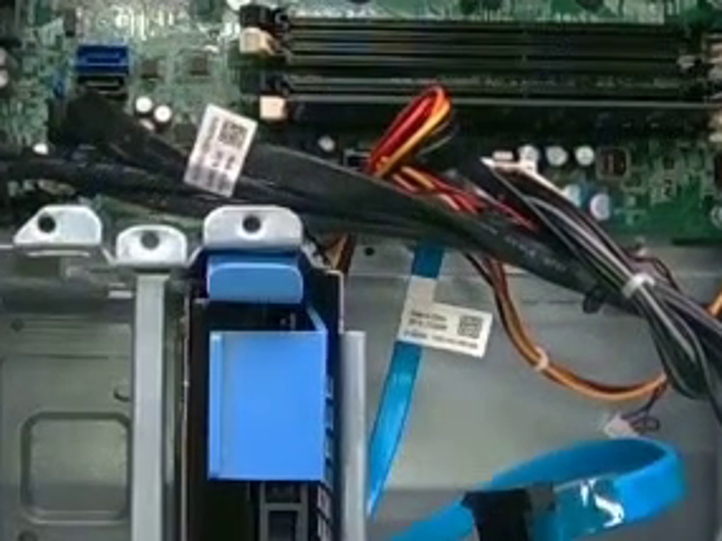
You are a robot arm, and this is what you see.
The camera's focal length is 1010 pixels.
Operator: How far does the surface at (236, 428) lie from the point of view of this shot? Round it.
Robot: 17 centimetres
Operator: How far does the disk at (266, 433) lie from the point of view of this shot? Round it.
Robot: 17 centimetres
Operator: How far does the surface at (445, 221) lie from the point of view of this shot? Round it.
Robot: 26 centimetres
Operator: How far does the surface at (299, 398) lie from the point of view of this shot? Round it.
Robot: 18 centimetres
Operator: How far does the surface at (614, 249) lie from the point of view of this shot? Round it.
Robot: 27 centimetres
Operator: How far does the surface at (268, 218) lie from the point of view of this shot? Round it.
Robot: 18 centimetres
